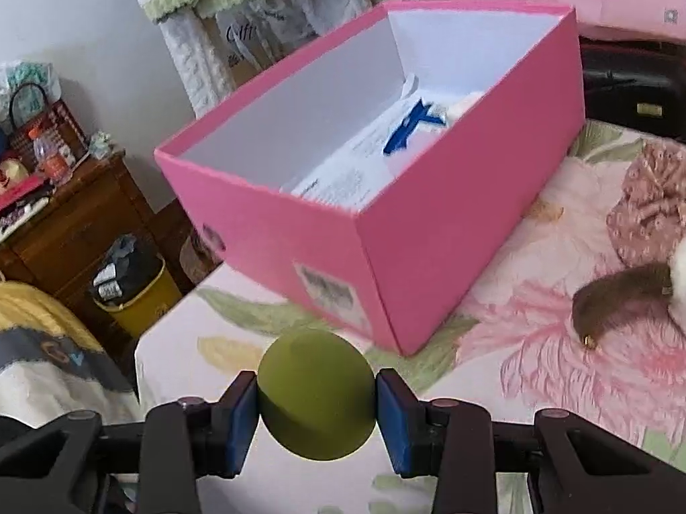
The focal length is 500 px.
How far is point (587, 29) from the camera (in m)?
0.726
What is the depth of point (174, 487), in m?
0.066
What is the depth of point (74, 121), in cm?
133.1
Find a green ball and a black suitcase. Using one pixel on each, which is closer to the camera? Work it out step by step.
Green ball: at (316, 386), depth ~ 13.1 cm
Black suitcase: at (641, 86), depth ~ 66.5 cm
Compare the depths: 13.1 < 66.5
Closer to the camera: green ball
